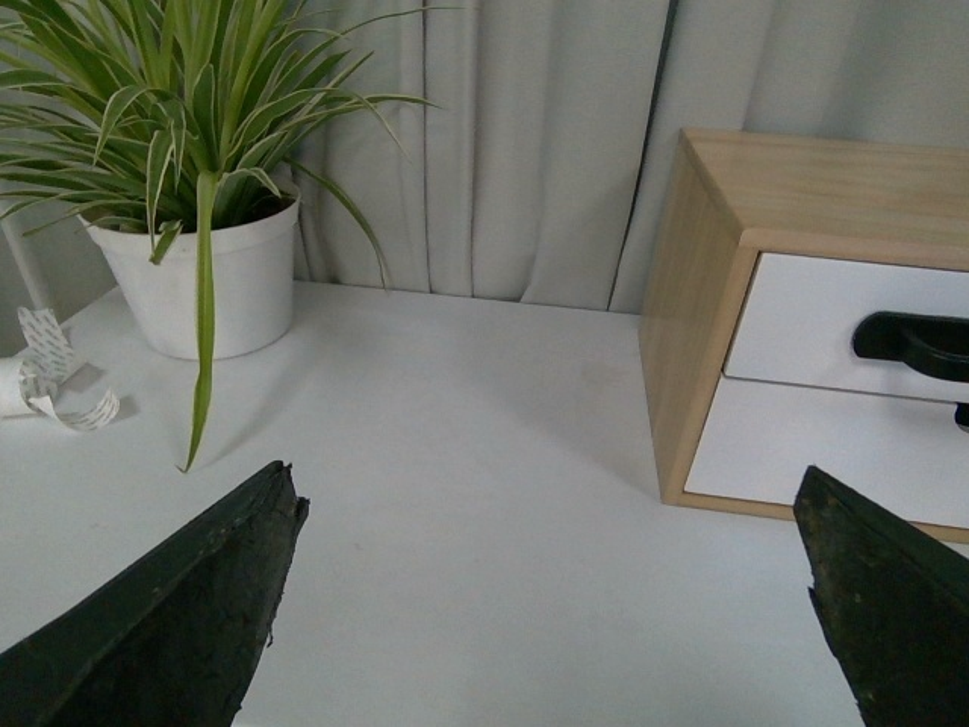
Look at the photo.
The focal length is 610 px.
Ignoring left-right and up-down, how far ahead of the fingers along the gripper's axis is the black handle near (930, 344)? Reply in plain English.
Measured along the approach axis, the fingertips are short of the black handle near (930, 344) by 206 mm.
Am I, at my fingertips, closer than 230 mm to the drawer near (806, 309)? Yes or no?
no
Estimate how far the black handle near (930, 344) sits to the left or right of the gripper tips. Reply in plain English.
The lateral shift required before the jaws line up with the black handle near (930, 344) is 229 mm to the right.
